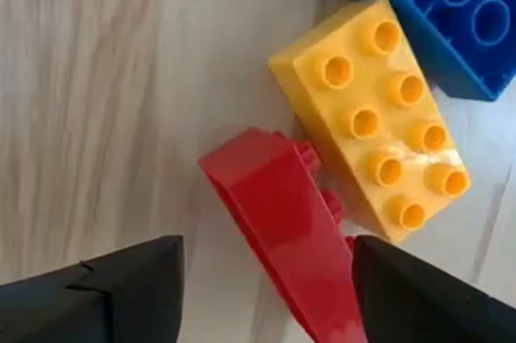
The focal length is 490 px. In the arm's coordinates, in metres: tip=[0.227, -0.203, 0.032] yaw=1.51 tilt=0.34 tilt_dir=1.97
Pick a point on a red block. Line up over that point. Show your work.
Red block: pixel (285, 238)
Spot straight below the gripper: (254, 243)
Error right in the image ≈ 0.008 m
Error up in the image ≈ 0.000 m
Image right, in the arm's axes = (cos(yaw), sin(yaw)) = (cos(1.51), sin(1.51)) = (0.061, 0.998)
Image up, in the arm's axes = (-sin(yaw), cos(yaw)) = (-0.998, 0.061)
Move = error right × image right + error up × image up = 0.008 × (0.061, 0.998) + 0.000 × (-0.998, 0.061) = (0.000, 0.008) m
New position = tip + move = (0.227, -0.203) + (0.000, 0.008) = (0.227, -0.195) m
Distance to move = √(0.000² + 0.008²) = 0.008 m
Already lined up (within 0.02 m)? 0.008 < 0.02, so yes
